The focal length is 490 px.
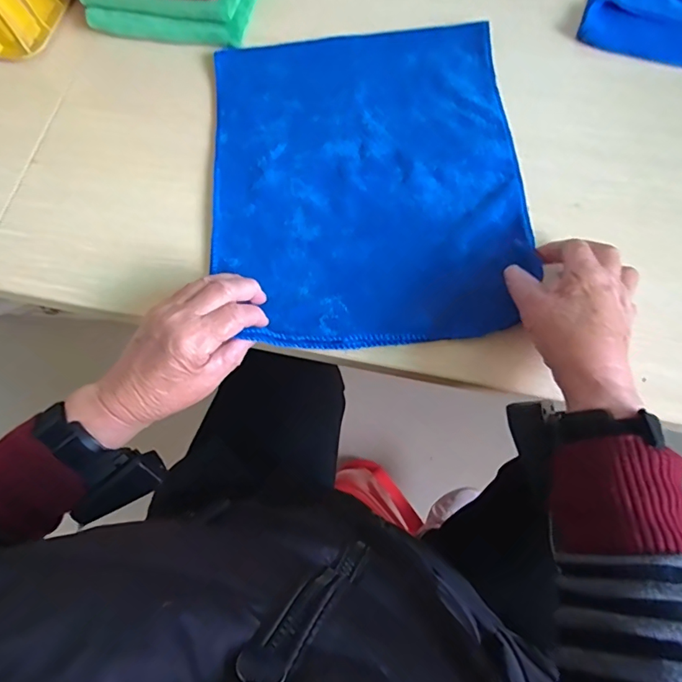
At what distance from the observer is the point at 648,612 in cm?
23.1

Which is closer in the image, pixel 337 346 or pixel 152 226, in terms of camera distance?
pixel 337 346

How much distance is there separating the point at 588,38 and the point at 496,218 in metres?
0.245

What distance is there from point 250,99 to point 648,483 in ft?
1.519

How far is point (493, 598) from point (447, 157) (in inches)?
20.58

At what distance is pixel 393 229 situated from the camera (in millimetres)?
425

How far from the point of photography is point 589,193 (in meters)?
0.436

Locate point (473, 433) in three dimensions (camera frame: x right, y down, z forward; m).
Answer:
(0.290, 0.203, 1.069)

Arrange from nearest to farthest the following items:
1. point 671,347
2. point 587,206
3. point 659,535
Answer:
point 659,535, point 671,347, point 587,206

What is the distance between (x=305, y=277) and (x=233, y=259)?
2.70 inches

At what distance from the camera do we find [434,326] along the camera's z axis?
387 mm

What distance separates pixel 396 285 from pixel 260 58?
0.971ft

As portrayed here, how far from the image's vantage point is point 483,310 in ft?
1.269

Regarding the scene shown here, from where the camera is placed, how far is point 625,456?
25.9 centimetres

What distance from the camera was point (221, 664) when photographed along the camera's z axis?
0.157 meters

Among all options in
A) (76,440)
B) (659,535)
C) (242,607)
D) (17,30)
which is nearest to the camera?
(242,607)

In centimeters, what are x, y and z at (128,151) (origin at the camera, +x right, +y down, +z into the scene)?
(-21.4, -19.0, 49.5)

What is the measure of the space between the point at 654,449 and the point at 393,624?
16.5 centimetres

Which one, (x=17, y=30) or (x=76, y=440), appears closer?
(x=76, y=440)

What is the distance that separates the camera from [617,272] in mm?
357

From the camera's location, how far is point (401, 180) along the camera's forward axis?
1.460ft

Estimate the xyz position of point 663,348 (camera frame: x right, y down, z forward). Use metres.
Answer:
(0.253, 0.006, 0.383)

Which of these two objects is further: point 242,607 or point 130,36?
point 130,36
